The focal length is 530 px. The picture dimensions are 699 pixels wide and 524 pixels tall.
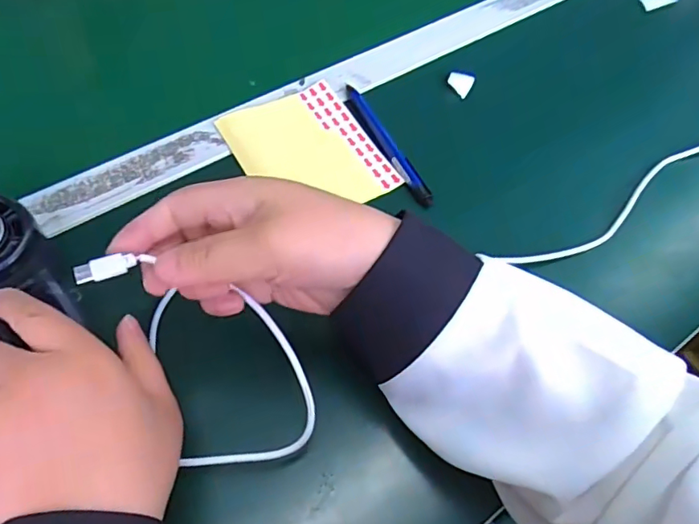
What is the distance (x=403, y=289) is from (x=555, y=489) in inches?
4.42

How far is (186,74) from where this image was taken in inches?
32.59

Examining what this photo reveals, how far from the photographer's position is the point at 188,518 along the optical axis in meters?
0.27

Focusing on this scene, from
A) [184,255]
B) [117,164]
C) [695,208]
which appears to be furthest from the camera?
[695,208]

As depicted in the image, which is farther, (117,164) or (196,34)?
(196,34)

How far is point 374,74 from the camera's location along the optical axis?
1.509ft

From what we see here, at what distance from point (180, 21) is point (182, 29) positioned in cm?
1.1

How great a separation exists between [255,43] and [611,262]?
0.64 metres

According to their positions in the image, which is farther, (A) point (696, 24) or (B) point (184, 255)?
(A) point (696, 24)

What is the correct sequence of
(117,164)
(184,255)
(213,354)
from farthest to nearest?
(117,164) → (213,354) → (184,255)

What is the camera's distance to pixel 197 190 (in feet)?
0.81

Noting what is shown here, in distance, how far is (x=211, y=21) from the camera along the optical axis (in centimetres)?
81.1

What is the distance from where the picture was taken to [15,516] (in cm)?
19.7

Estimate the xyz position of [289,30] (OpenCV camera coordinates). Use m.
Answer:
(-0.090, -0.348, 0.802)

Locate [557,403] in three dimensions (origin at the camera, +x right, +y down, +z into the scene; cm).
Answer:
(9.4, 6.4, 24.2)

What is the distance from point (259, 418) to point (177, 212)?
13.3 centimetres

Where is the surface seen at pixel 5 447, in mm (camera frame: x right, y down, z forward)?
(-134, 72, 208)

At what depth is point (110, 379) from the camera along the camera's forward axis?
9.01 inches

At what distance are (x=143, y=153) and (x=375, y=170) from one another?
17.4 cm

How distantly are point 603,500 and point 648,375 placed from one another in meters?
0.06

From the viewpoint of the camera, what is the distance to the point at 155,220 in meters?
0.26

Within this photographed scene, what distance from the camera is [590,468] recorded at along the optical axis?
234 millimetres

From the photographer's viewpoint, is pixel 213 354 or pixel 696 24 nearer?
pixel 213 354
